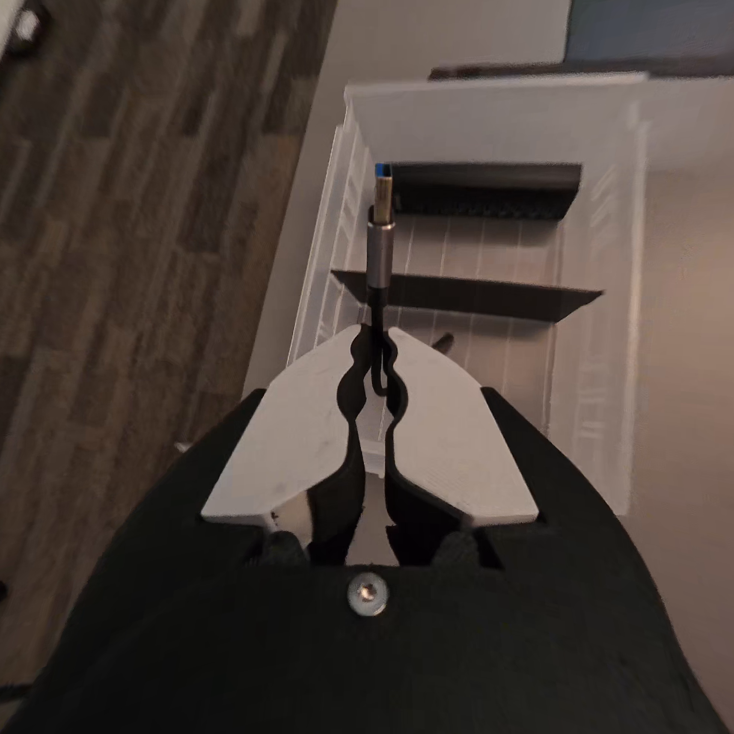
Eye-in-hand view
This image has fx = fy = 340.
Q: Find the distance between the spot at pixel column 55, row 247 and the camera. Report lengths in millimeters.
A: around 1481 millimeters
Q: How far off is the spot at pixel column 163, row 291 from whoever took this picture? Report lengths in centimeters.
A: around 131.8 centimeters
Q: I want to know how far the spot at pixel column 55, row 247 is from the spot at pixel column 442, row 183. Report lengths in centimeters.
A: around 185.1 centimeters
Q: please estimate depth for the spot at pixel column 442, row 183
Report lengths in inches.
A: around 11.6 inches
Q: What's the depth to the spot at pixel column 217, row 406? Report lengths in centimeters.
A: around 118.8 centimeters
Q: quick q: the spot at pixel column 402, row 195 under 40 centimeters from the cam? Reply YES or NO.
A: YES
